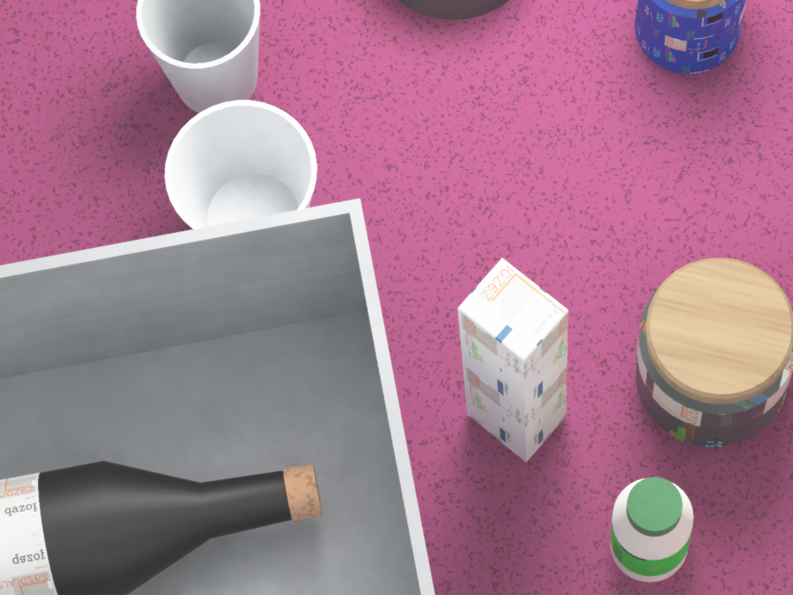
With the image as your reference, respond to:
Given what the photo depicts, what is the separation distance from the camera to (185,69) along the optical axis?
1668mm

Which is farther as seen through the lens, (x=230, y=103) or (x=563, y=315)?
(x=230, y=103)

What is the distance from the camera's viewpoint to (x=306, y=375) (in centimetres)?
170.4

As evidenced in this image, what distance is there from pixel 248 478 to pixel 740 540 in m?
0.282

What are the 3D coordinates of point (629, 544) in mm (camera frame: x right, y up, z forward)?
(127, -134, 1599)

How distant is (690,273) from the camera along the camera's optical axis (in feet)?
5.304

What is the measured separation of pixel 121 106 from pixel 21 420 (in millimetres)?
204

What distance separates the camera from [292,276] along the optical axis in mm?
1636

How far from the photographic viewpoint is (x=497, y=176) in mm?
1741

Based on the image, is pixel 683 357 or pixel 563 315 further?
pixel 683 357

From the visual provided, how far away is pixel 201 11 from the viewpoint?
173.9 cm

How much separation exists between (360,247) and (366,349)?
167 mm

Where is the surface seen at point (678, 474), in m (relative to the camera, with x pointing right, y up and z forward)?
(0.161, -0.101, 1.678)

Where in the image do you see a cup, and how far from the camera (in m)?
(204, 43), 1.771 m

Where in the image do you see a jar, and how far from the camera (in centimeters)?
(715, 352), 160.1 centimeters

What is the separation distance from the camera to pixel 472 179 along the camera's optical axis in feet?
5.711

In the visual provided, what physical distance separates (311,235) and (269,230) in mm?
29

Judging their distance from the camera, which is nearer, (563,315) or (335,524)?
(563,315)

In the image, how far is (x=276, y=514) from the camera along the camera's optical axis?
1631 mm
